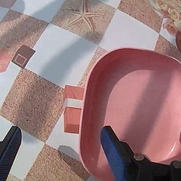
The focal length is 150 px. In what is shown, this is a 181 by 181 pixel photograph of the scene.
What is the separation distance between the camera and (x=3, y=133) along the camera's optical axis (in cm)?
17.8

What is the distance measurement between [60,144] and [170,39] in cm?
25.6

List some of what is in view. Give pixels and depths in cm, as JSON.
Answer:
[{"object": "counter", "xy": [69, 53], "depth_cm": 20.0}]

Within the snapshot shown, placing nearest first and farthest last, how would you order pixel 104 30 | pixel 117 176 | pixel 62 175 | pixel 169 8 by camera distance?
pixel 117 176 < pixel 62 175 < pixel 104 30 < pixel 169 8

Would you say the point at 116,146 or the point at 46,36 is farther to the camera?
the point at 46,36

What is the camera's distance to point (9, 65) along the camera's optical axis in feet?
0.613

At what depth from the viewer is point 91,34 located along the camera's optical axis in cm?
20.6

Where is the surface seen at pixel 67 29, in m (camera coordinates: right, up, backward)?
(-0.032, 0.092, -0.202)

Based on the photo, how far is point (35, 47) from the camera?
7.65 inches

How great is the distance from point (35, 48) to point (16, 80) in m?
0.055

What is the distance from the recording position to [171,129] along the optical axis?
0.689 feet

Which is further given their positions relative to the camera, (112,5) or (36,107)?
(112,5)

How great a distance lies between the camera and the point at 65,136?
19.0 cm

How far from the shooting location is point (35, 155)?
7.16 inches

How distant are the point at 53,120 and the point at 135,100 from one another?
119 mm

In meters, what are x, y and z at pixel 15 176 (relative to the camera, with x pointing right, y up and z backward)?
(-0.110, -0.137, -0.174)

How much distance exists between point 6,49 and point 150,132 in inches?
10.08

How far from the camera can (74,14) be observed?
0.205m
